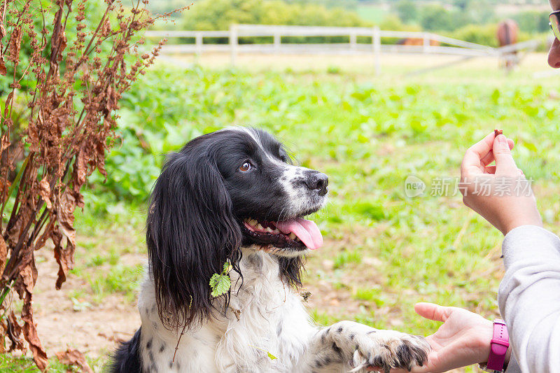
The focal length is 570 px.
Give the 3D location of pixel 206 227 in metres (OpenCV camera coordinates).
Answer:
(-0.29, 0.16, 2.25)

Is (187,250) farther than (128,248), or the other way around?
(128,248)

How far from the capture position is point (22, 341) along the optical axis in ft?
9.14

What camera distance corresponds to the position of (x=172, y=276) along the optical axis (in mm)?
2195

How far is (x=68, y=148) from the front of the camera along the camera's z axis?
251 cm

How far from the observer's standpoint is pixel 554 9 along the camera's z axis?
5.22ft

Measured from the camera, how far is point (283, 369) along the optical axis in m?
2.38

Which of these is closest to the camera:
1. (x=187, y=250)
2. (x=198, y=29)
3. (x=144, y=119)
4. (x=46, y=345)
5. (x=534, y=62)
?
(x=187, y=250)

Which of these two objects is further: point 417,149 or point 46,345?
point 417,149

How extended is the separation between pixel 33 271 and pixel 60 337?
774 mm

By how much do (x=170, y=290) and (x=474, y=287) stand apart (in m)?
2.32

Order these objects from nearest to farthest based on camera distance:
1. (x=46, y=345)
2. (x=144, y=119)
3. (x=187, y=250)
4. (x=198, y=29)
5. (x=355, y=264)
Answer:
(x=187, y=250)
(x=46, y=345)
(x=355, y=264)
(x=144, y=119)
(x=198, y=29)

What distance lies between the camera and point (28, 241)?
2.62 metres

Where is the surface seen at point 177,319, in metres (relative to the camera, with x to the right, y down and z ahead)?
(-0.40, 0.52, 2.21)

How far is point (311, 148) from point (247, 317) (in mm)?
4508

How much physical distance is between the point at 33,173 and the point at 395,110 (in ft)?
22.1

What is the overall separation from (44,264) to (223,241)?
2.47 meters

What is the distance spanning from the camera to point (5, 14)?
221 centimetres

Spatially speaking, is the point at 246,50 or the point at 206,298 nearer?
the point at 206,298

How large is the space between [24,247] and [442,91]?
930 centimetres

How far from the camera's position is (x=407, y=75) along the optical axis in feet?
48.0

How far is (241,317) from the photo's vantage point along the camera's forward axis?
2350 millimetres

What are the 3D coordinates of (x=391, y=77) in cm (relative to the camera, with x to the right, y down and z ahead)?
(287, -281, 1460)
